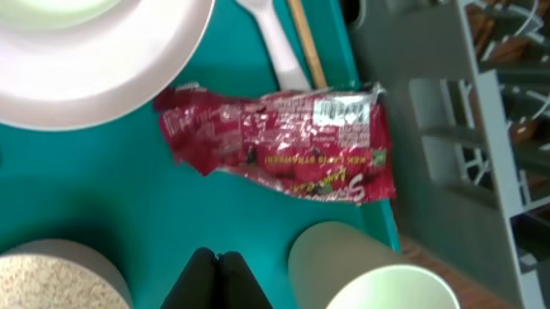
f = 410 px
What would a ruler say the red shiny snack wrapper at (300, 141) is, lengthwise (m)? A rough figure will do.
=> 0.13
Determine whether the red shiny snack wrapper at (300, 141) is narrower than 0.087 m. (Y/N)
=> Y
How far from the camera would you say the red shiny snack wrapper at (300, 141) is (m)? A rough figure will do.
=> 0.23
